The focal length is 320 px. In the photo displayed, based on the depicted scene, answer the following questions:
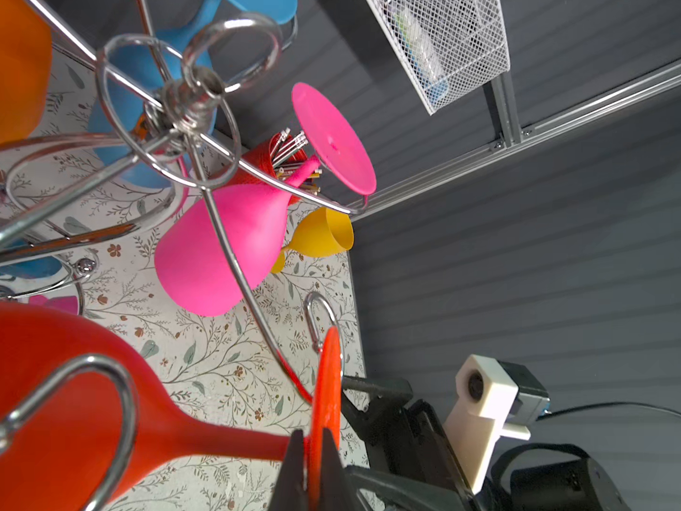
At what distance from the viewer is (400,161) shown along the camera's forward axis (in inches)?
33.05

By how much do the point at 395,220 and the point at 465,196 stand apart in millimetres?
190

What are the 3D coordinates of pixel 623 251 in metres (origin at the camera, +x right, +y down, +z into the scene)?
(0.542, -0.006, 0.679)

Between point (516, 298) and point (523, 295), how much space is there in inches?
0.55

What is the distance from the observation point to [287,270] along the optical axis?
0.667m

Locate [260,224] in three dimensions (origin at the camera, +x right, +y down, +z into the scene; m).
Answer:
(-0.059, -0.020, 0.228)

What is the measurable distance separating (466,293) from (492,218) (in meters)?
0.180

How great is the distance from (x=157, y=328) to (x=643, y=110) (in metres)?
0.966

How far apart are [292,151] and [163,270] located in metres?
0.328

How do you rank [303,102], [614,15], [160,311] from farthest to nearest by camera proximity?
1. [614,15]
2. [160,311]
3. [303,102]

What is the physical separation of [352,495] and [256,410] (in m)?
0.487

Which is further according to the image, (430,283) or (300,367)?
(430,283)

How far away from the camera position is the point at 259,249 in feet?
0.778

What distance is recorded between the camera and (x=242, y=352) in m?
0.507

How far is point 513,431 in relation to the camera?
232mm

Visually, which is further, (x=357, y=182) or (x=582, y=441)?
(x=582, y=441)

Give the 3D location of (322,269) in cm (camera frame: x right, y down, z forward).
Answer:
(-4.8, 3.2, 78.1)

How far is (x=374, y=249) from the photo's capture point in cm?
96.9

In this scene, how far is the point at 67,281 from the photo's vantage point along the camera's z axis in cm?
31.5

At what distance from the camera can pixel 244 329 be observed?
0.525 m

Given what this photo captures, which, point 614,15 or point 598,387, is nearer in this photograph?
point 614,15

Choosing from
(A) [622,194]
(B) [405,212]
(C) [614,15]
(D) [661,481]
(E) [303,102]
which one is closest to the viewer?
(E) [303,102]

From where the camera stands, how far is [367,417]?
29.6 centimetres
